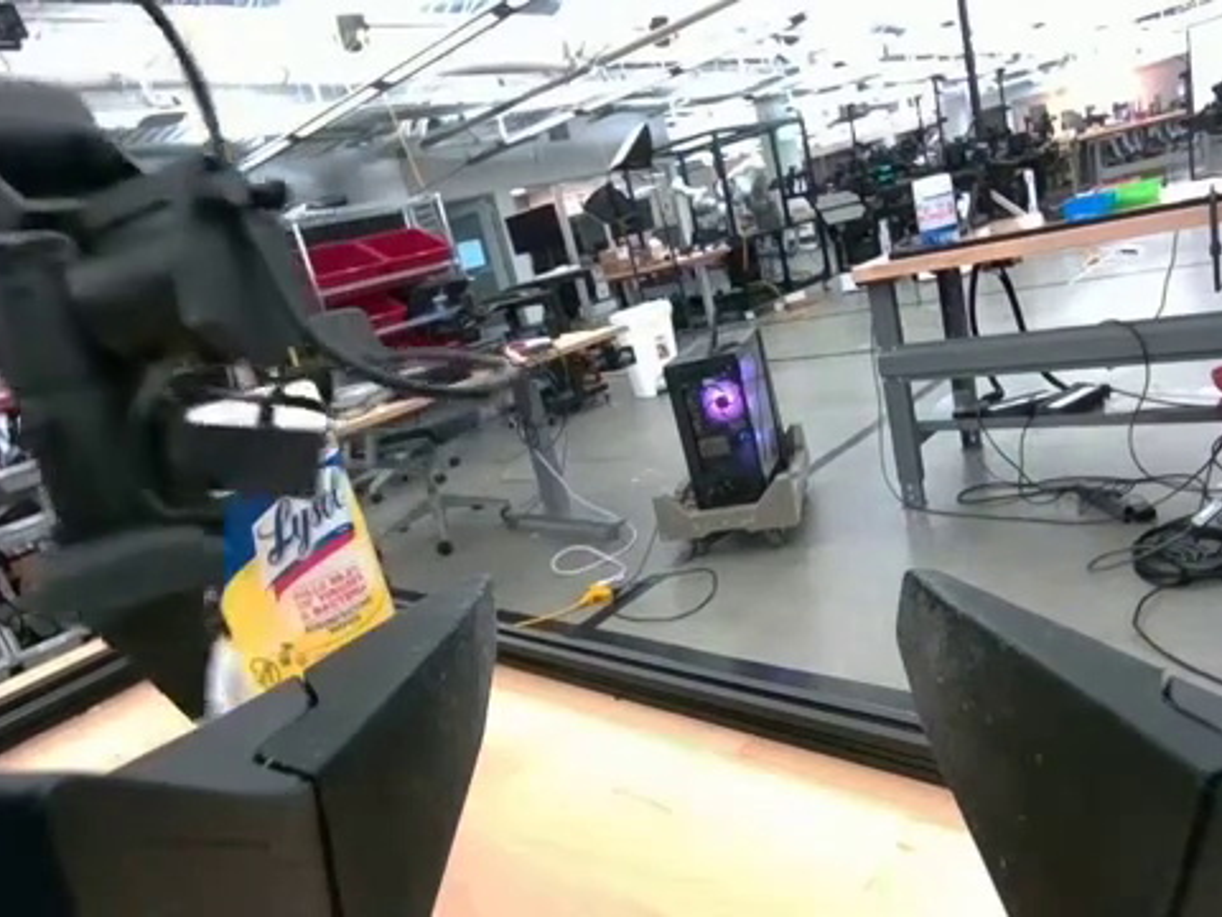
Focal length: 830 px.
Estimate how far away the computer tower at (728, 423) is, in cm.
258.6
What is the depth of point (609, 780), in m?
0.406
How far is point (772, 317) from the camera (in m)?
4.908
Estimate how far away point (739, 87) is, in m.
4.861
